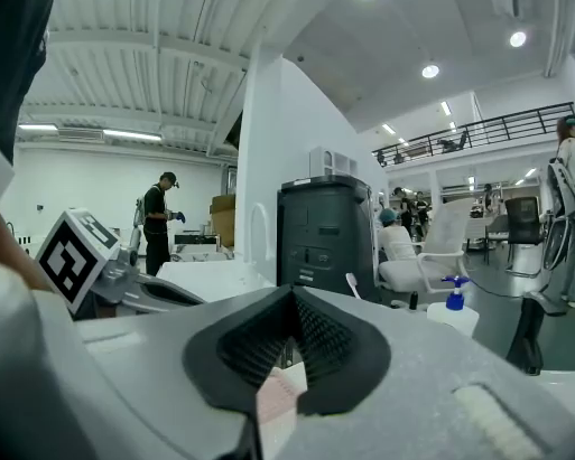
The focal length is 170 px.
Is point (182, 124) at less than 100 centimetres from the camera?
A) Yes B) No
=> B
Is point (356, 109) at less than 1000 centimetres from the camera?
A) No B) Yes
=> B
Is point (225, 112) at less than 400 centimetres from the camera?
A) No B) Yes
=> B
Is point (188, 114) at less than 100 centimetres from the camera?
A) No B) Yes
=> A
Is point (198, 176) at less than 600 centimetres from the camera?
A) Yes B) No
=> A
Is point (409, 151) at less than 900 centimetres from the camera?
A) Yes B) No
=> A
